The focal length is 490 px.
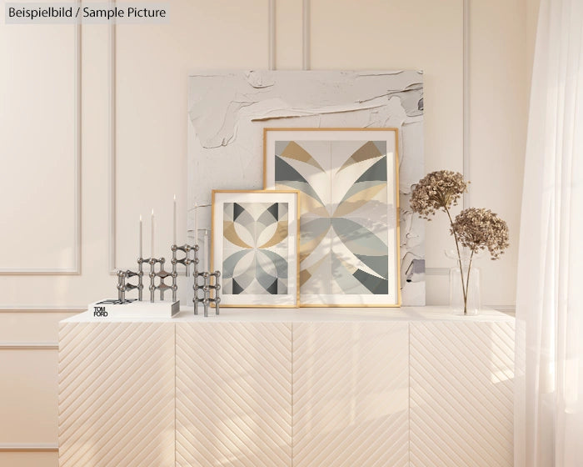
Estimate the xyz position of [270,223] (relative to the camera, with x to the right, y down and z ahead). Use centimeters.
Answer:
(-10, -5, 234)

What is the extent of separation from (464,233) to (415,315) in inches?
15.9

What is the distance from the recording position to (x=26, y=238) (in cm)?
241

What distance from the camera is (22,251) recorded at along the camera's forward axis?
2.41m

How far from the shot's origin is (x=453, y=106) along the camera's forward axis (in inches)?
94.9

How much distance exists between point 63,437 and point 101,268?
792 millimetres

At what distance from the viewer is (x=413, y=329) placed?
1.95 m

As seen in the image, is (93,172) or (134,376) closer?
(134,376)

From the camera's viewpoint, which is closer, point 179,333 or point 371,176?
point 179,333

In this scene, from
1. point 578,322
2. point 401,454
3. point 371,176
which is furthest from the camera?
point 371,176

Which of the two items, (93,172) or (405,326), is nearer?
(405,326)

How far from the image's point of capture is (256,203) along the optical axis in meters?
2.34

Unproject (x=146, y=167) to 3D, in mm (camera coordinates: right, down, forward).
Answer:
(-714, -327, 2416)

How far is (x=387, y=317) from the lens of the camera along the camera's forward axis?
6.77 feet

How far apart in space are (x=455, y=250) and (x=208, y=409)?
4.24 ft

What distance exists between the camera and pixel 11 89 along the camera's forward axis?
2420mm

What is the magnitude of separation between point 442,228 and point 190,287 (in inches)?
49.8

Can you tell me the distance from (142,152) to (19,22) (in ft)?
2.93

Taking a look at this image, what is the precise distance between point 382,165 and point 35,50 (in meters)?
1.81

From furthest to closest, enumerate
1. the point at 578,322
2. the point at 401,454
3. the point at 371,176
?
1. the point at 371,176
2. the point at 401,454
3. the point at 578,322

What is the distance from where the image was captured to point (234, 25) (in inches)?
95.2

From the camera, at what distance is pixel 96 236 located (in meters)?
2.42

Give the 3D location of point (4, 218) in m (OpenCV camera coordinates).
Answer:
(-1.42, -0.07, 2.41)
